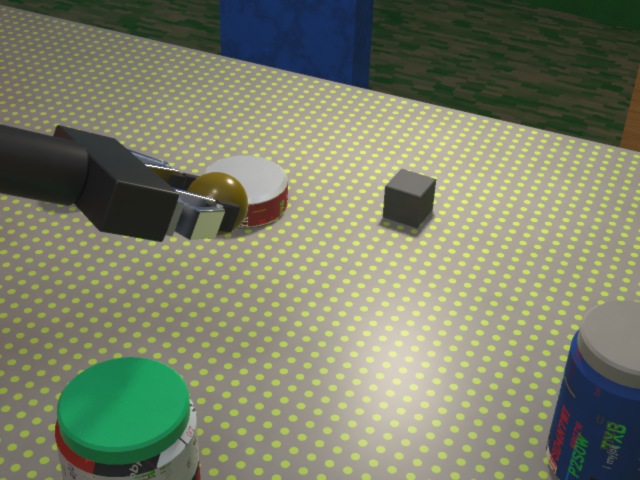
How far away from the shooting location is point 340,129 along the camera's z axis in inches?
42.89

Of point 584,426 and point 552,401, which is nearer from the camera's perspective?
point 584,426

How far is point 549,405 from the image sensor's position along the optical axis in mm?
752

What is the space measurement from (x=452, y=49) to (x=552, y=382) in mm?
2691

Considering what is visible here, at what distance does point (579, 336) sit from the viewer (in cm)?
63.8

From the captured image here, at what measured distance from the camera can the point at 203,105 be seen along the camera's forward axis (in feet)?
3.69

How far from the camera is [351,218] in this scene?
949 mm

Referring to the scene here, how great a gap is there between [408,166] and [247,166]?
0.594ft

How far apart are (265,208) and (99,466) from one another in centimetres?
38.9

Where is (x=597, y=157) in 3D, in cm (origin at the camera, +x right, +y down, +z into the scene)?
(30.1, -9.0, 105.6)

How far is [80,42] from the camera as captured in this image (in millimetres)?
1252

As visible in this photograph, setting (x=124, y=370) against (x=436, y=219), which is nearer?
(x=124, y=370)

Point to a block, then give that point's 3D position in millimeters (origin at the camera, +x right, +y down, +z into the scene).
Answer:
(409, 198), at (85, -39, 923)

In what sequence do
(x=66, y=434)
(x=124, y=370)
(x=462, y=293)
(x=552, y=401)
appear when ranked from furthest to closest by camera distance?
1. (x=462, y=293)
2. (x=552, y=401)
3. (x=124, y=370)
4. (x=66, y=434)

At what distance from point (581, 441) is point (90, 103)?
2.318 ft

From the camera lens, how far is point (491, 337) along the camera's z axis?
32.05 inches

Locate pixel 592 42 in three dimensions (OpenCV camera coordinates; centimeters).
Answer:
(95.7, -69.3, 341.7)

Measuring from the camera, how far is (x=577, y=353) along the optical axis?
0.64 meters
